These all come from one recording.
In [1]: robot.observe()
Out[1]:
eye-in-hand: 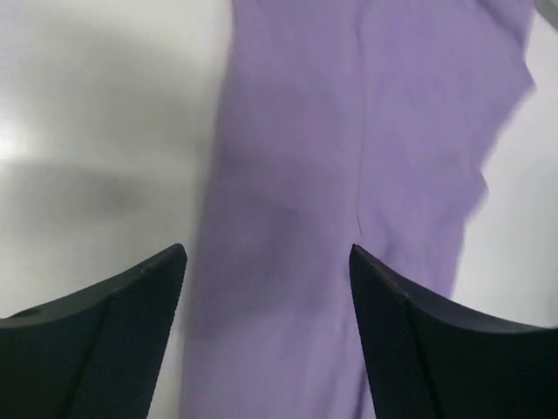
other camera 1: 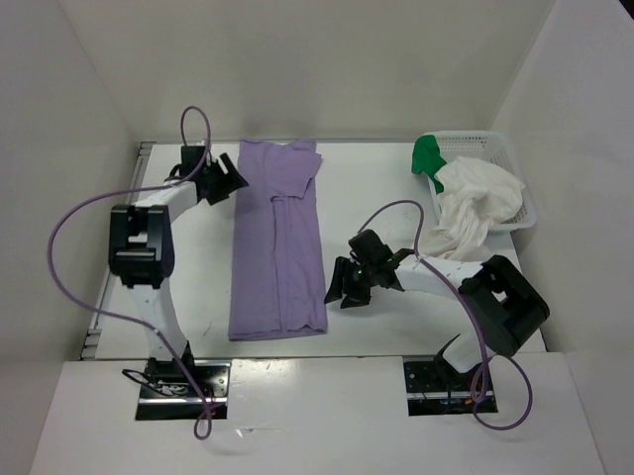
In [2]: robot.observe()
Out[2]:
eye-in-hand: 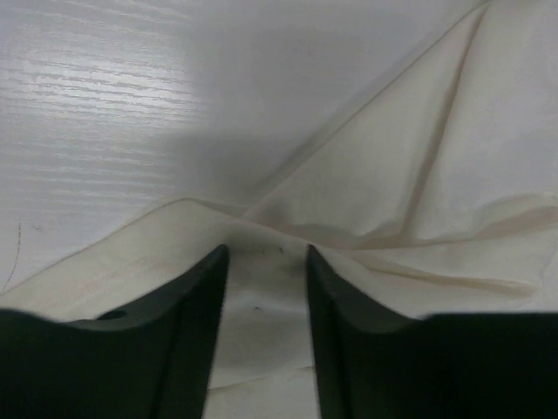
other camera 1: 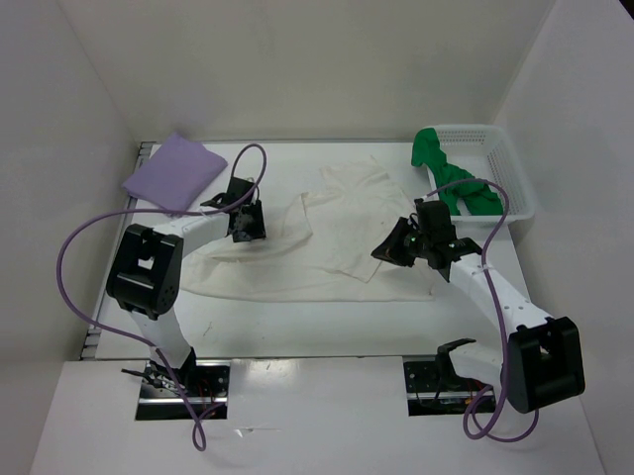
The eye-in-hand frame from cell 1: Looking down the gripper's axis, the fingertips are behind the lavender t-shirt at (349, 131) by four inches.
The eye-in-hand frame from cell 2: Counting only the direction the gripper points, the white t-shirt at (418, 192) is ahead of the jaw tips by one inch.
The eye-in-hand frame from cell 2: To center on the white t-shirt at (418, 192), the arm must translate right.
